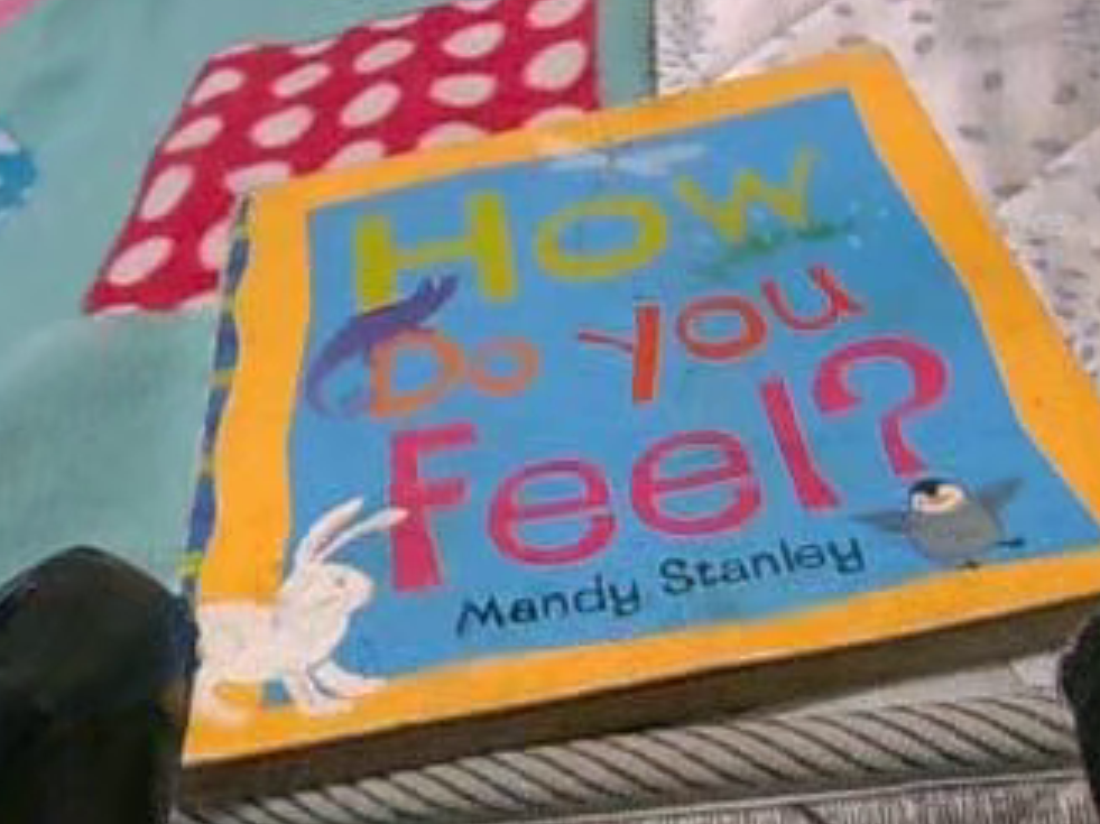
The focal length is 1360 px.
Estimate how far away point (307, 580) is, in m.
0.24
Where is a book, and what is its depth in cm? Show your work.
Location: (644, 408)
Endpoints: (210, 487), (1043, 311)
Span in pixels = √((1043 − 210)² + (487 − 311)²) = 851 px
Physical span ≈ 16.1 cm
Distance = focal length × physical span / span in pixels = 1360 × 16.1 / 851 = 25.7 cm
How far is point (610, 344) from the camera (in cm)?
27.2
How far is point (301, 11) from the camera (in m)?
0.45
